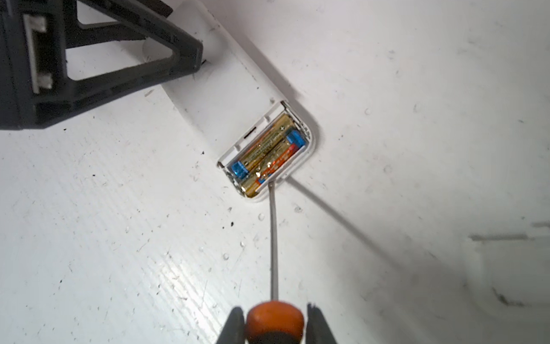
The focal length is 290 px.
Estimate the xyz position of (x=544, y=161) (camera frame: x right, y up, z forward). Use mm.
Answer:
(119, 5, 126)

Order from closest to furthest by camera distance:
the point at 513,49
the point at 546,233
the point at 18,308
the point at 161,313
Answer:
the point at 546,233 < the point at 513,49 < the point at 161,313 < the point at 18,308

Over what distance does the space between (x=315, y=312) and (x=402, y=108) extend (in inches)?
4.21

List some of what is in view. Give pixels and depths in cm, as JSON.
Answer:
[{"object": "gold-wrapped batteries", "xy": [272, 157], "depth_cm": 15.4}]

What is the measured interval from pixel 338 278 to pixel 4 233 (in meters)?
0.253

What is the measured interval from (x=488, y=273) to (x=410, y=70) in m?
0.096

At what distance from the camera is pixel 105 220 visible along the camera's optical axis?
19.5 cm

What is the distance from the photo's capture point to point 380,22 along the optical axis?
0.527ft

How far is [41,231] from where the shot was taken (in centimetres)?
21.2

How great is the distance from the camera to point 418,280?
13.3 centimetres

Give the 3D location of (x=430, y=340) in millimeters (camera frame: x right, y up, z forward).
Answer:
(67, -68, 127)

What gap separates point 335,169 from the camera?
154 millimetres

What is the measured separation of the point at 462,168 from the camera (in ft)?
0.442

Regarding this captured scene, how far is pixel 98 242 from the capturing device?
0.194 meters

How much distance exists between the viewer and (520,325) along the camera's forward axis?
0.119m

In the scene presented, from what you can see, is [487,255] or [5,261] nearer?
[487,255]

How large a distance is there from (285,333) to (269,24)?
16.7cm

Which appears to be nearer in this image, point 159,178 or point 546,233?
point 546,233
